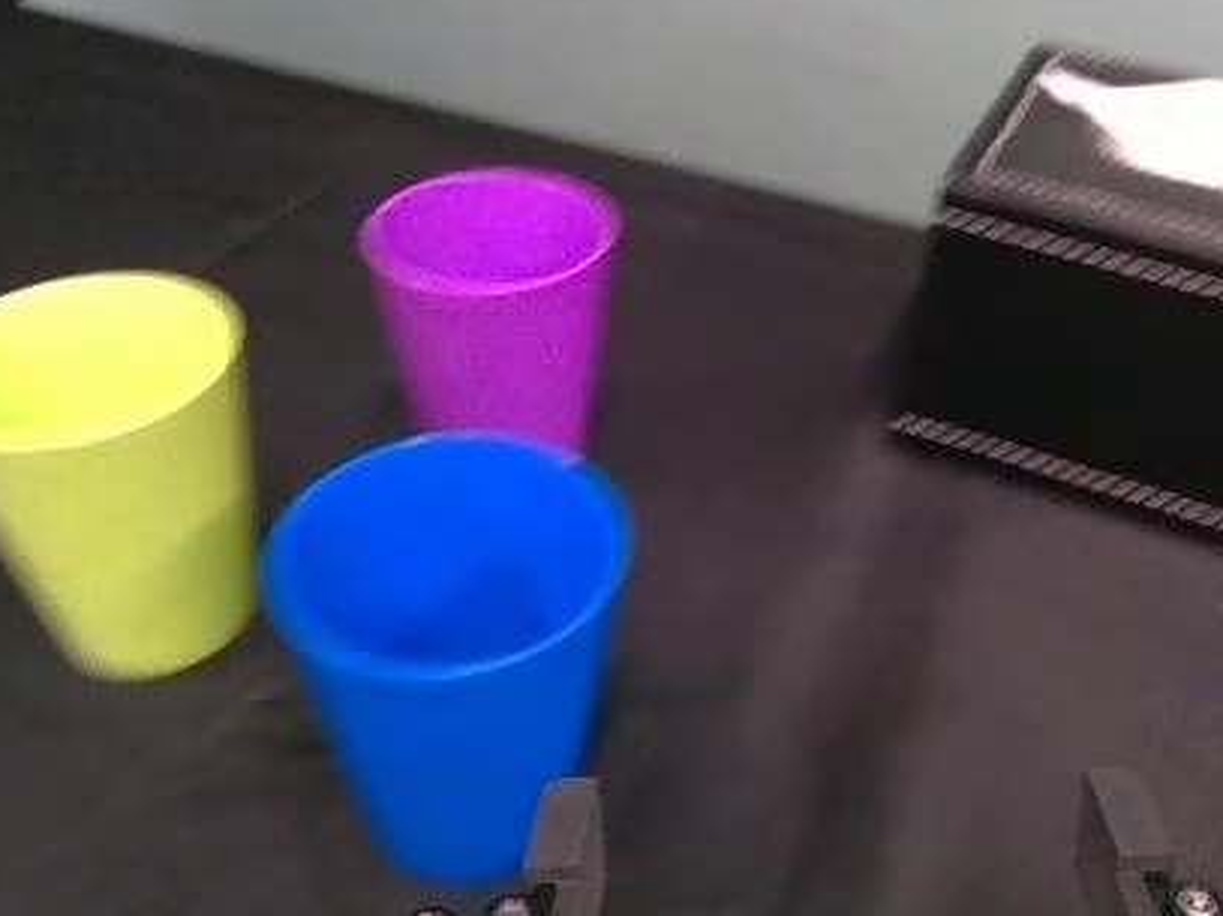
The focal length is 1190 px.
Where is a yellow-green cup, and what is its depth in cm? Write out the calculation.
Position in the image: (76, 403)
Edge pixels: (21, 290), (245, 621)
Size in pixels = sqrt((245 - 21)^2 + (621 - 290)^2) = 400 px
Real size: about 9.4 cm
Distance = focal length * real size / size in pixels = 1190 * 9.4 / 400 = 28.0 cm
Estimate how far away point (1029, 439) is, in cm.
36.2
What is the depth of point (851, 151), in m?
0.777
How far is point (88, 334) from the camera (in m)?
0.278
